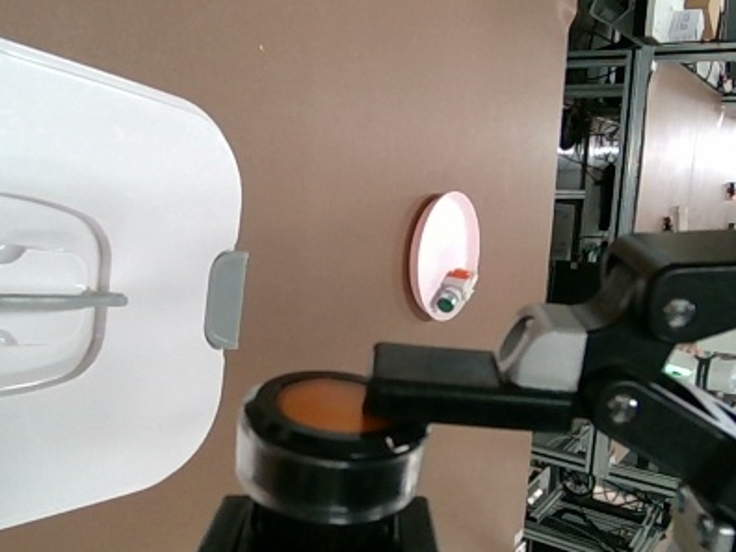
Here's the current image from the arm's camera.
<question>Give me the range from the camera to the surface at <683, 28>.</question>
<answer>2089 millimetres</answer>
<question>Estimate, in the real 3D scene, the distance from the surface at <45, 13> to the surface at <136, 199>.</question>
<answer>197 millimetres</answer>
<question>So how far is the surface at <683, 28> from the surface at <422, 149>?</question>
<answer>1503 millimetres</answer>
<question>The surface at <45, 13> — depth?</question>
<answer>505 millimetres</answer>
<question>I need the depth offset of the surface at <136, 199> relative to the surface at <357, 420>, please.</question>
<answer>276 millimetres</answer>
